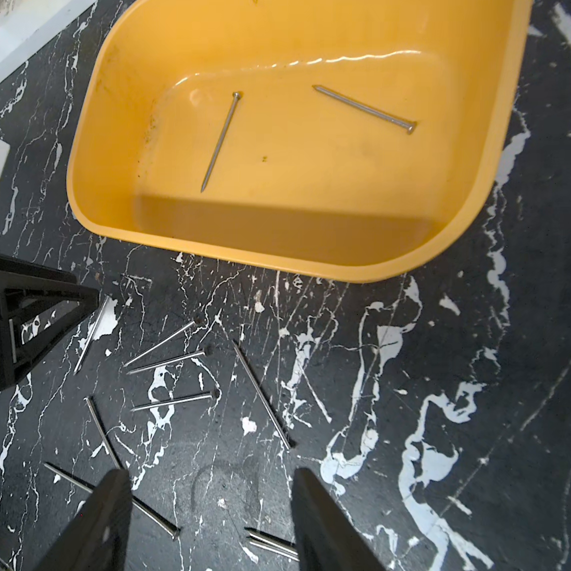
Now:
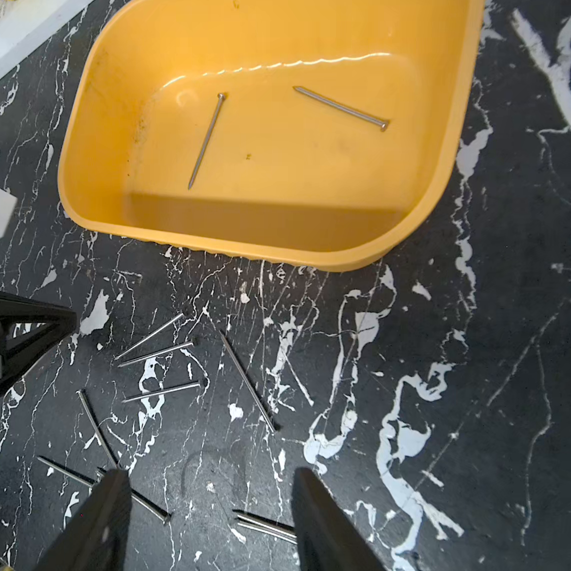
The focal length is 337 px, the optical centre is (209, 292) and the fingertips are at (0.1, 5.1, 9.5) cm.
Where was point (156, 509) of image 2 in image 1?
[165, 523]
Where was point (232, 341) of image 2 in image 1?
[245, 351]
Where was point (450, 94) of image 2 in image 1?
[492, 96]
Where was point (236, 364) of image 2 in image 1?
[249, 375]
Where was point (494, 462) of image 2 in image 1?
[528, 491]
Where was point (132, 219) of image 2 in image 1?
[142, 223]
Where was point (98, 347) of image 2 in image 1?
[106, 353]
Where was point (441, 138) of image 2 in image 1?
[481, 144]
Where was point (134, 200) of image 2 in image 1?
[144, 203]
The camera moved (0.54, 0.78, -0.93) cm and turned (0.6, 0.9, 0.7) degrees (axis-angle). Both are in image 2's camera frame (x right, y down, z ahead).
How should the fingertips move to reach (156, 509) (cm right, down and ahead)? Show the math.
Match in image 1: (165, 523)
Lens distortion: small
Corrected for the turn = (165, 523) rotated by (-0.6, -0.9, -0.7) degrees = (162, 529)
Parallax in y = 529 - 509 = 20 px
Pixels from centre = 529 - 292 = 237 px
Depth = (focal length * move down - pixels from centre * move ahead) / parallax = (337 * 0.78 - 237 * (-0.93)) / 20 = (262.86 - (-220.41)) / 20 = 483.27 / 20 = 24.2 cm
Right of the camera: about -3.8 cm
Down from the camera: about 14.6 cm
Offset = (right, down, depth) - fingertips = (-3.8, 14.6, 24.2) - (0.1, 5.1, 9.5) = (-3.9, 9.5, 14.7) cm
Between the fingers? no
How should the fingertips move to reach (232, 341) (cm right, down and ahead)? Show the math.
Match in image 1: (245, 351)
Lens distortion: small
Corrected for the turn = (245, 351) rotated by (-0.6, -0.9, -0.7) degrees = (240, 354)
Parallax in y = 354 - 341 = 13 px
Pixels from centre = 354 - 292 = 62 px
Depth = (focal length * move down - pixels from centre * move ahead) / parallax = (337 * 0.78 - 62 * (-0.93)) / 13 = (262.86 - (-57.66)) / 13 = 320.52 / 13 = 24.7 cm
Right of the camera: about 1.6 cm
Down from the camera: about 3.3 cm
Offset = (right, down, depth) - fingertips = (1.6, 3.3, 24.7) - (0.1, 5.1, 9.5) = (1.5, -1.8, 15.2) cm
Between the fingers? no
